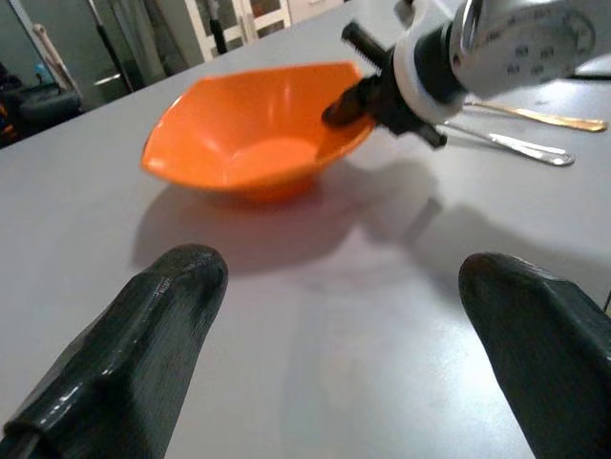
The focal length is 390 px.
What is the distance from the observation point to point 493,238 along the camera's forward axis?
24.5cm

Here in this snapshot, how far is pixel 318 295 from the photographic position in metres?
0.227

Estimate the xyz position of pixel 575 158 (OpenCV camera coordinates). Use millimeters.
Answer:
(202, -54, 292)

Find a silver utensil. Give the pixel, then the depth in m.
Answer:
(516, 145), 0.314 m

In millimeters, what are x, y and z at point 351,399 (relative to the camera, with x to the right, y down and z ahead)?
(19, 77, 175)

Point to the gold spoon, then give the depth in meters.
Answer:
(536, 115), 0.350 meters

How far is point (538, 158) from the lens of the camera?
0.296 meters

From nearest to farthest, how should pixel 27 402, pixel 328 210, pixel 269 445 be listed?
pixel 27 402 < pixel 269 445 < pixel 328 210

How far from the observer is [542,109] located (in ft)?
1.188

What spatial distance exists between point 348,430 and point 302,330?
5.8cm

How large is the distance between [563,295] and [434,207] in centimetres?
21.2

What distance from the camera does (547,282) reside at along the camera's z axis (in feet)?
0.239

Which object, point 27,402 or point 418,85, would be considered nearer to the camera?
point 27,402

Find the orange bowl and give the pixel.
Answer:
[253, 129]

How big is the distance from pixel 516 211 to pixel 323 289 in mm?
142

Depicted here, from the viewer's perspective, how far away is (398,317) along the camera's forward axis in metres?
0.206

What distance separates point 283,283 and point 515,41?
0.180m

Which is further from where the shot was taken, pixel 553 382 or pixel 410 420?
pixel 410 420

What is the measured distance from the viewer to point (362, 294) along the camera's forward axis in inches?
8.79

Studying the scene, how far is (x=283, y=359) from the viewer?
19.7 centimetres
